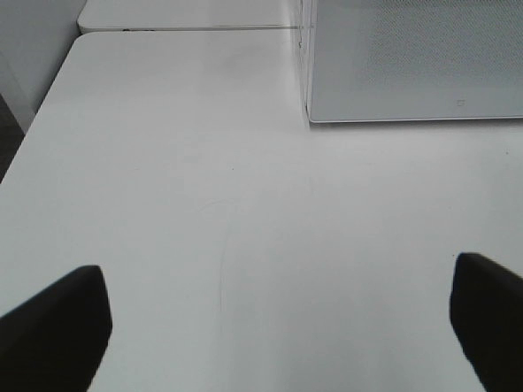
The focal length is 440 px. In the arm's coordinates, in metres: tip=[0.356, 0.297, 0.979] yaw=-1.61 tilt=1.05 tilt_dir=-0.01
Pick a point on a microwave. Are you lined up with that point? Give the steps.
Microwave: at (425, 63)
Going straight down, the gripper lands: below the image
Offset right in the image ~ 0.154 m
Offset up in the image ~ 0.364 m
Image right, in the arm's axes = (cos(yaw), sin(yaw)) = (cos(-1.61), sin(-1.61)) = (-0.039, -0.999)
Image up, in the arm's axes = (-sin(yaw), cos(yaw)) = (0.999, -0.039)
Move = offset right * image right + offset up * image up = 0.154 * (-0.039, -0.999) + 0.364 * (0.999, -0.039) = (0.358, -0.168) m
Target = tip + move = (0.356, 0.297) + (0.358, -0.168) = (0.714, 0.129) m
Length of the move = sqrt(0.358**2 + (-0.168)**2) = 0.395 m
Lined up (within 0.02 m)? 0.395 >= 0.02, so no
